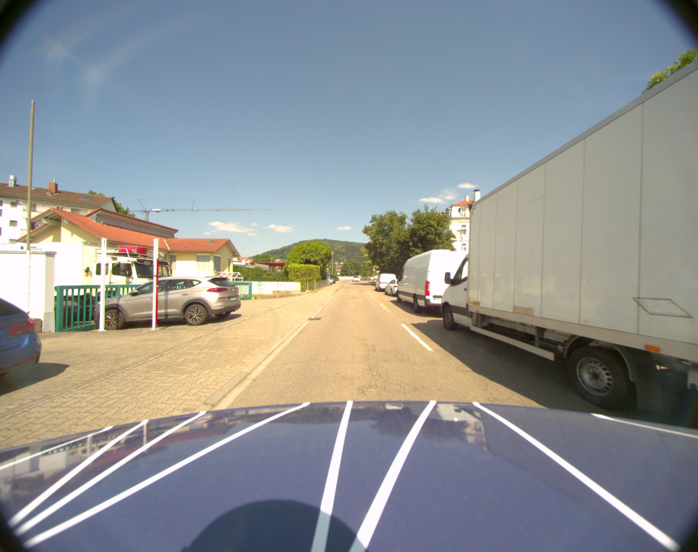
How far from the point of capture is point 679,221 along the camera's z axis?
2051 millimetres

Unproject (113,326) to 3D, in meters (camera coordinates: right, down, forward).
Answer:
(-7.59, 1.53, 7.84)

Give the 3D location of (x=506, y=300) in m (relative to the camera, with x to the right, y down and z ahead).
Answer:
(2.72, 0.37, 4.26)

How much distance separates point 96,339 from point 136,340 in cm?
117

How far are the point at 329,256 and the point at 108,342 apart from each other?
2908cm

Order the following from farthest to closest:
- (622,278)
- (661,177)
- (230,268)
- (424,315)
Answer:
(230,268) → (424,315) → (622,278) → (661,177)

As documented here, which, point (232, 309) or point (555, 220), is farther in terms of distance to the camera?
point (232, 309)

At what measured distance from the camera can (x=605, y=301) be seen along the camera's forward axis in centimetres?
261

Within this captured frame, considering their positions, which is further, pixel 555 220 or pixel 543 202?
pixel 543 202

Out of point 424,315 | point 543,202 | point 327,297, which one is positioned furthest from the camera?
point 327,297

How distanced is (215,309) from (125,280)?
18.8 ft

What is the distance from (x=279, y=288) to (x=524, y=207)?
19607 millimetres

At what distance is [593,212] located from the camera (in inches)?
109

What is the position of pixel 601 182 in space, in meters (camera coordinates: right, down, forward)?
(2.78, -1.06, 2.71)

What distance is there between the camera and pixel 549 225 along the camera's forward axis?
3.39 metres

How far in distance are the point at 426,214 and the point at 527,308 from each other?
73.0 feet

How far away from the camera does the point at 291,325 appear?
8621 mm

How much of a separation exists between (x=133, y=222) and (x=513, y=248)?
42.3 metres

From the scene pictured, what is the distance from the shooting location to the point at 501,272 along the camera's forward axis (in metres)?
4.42

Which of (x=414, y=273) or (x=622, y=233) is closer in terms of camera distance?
(x=622, y=233)

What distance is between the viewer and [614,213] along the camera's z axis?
2.55 m

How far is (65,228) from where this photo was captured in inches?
1009

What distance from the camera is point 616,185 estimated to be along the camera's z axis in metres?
2.57
